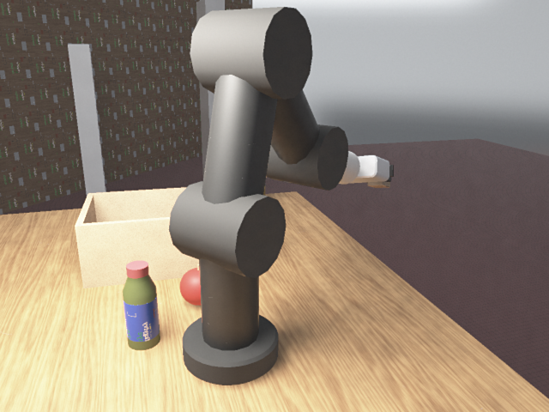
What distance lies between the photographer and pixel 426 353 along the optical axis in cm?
65.0

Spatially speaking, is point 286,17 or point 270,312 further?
point 270,312

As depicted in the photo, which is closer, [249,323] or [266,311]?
[249,323]

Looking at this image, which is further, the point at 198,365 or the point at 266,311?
the point at 266,311

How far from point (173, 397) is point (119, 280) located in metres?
0.329

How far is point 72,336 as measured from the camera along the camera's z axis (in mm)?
680

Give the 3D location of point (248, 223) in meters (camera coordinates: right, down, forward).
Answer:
(-0.030, 0.020, 0.521)

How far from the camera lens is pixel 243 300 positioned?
0.577 m

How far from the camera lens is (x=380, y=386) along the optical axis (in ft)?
1.914

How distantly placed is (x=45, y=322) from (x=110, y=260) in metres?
0.147

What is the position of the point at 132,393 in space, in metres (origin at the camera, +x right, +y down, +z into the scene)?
(-0.178, 0.235, 0.566)

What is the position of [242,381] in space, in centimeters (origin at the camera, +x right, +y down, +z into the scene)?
(-4.1, 22.5, 57.9)

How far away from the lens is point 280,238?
58.5 cm

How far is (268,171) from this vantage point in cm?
74.9

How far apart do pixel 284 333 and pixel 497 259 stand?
2.310 m

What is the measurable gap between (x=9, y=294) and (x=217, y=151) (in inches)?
20.51

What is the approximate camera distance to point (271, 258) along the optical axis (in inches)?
22.68

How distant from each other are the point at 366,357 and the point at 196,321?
24.8 centimetres

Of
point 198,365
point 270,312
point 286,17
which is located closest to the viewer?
point 286,17

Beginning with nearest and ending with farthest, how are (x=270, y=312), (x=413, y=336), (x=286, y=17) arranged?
1. (x=286, y=17)
2. (x=413, y=336)
3. (x=270, y=312)

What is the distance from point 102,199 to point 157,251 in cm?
22.2

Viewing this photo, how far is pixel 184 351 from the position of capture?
0.606 meters

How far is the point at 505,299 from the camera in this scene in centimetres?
218.1
